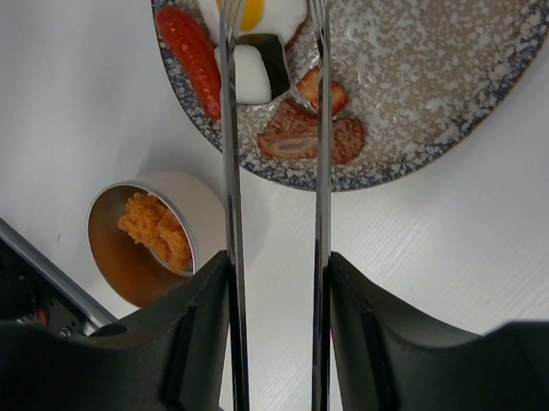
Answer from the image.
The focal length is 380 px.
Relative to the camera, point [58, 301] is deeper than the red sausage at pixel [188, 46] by 20 cm.
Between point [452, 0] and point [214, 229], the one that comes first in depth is point [452, 0].
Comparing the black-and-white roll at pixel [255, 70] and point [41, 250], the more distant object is point [41, 250].
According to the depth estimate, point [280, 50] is 25 cm from the camera.
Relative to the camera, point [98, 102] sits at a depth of 37 cm.
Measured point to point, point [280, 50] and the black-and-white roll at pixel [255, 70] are 2 cm apart.
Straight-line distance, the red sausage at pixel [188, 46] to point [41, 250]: 35 cm.
